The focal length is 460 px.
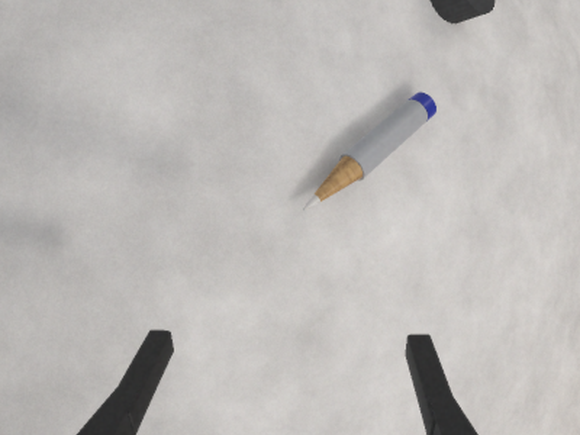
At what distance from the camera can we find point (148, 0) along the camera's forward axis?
20.2cm

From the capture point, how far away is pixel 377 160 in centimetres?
24.9

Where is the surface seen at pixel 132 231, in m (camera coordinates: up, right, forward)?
(-0.006, -0.072, 0.204)

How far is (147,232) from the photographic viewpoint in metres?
0.207

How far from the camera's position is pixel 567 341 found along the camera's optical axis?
400 mm

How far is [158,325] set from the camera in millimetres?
210

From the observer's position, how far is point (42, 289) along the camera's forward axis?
0.184m

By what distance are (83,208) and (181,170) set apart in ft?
0.164

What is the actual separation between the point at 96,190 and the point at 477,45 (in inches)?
11.19

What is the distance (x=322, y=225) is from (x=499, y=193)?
0.164 m

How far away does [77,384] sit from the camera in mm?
191

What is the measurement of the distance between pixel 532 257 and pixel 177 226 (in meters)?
0.299

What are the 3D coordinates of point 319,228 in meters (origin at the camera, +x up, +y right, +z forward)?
(-0.006, 0.016, 0.252)

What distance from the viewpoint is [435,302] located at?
298 millimetres
